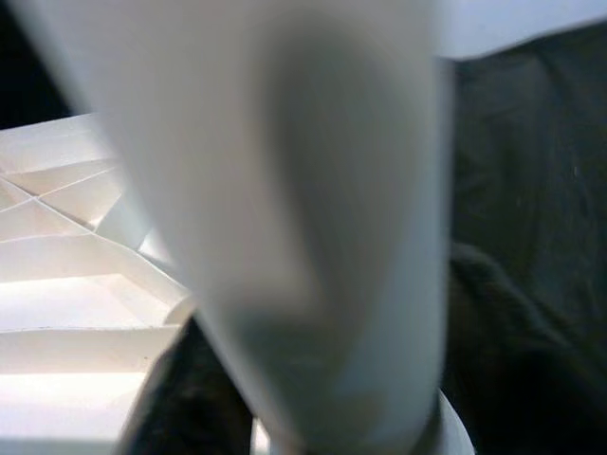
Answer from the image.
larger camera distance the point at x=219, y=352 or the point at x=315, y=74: The point at x=315, y=74.
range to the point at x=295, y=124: 84 millimeters.
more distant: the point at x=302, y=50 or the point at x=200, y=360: The point at x=302, y=50.
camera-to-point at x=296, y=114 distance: 85 millimeters.
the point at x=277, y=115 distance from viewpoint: 85 millimeters.
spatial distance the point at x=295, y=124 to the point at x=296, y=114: 3 millimeters.
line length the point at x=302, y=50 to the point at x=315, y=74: 7 millimeters.
